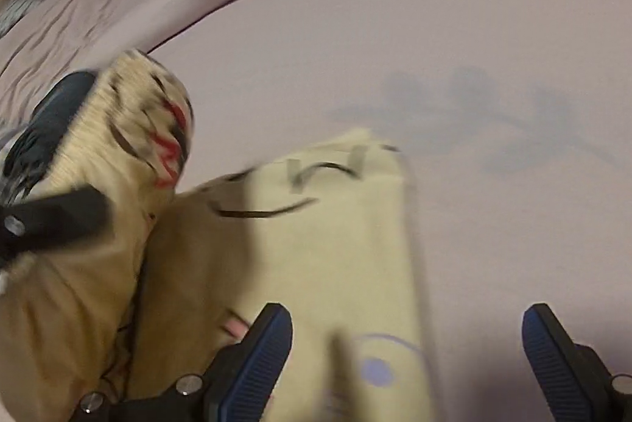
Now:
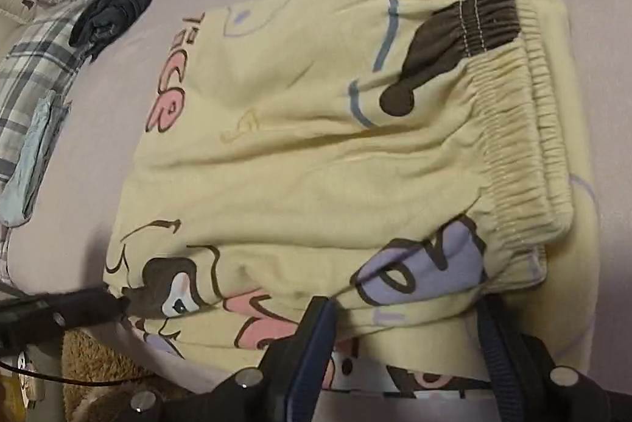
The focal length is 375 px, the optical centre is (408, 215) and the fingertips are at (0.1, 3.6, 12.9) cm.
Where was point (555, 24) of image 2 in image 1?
[391, 196]
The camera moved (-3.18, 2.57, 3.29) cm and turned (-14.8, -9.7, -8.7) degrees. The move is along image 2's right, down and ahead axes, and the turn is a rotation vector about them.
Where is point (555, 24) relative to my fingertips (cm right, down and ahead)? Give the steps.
Same point in image 1: (391, 196)
Lens distortion: too large to triangulate
Depth by eye ≈ 12.7 cm
Right of the camera ≈ 5.9 cm
Down from the camera ≈ -7.6 cm
From the fingertips = (right, down, depth) − fingertips = (5.9, -7.6, 12.7) − (0.1, 3.6, 12.9) = (5.8, -11.2, -0.2) cm
Between the fingers? no
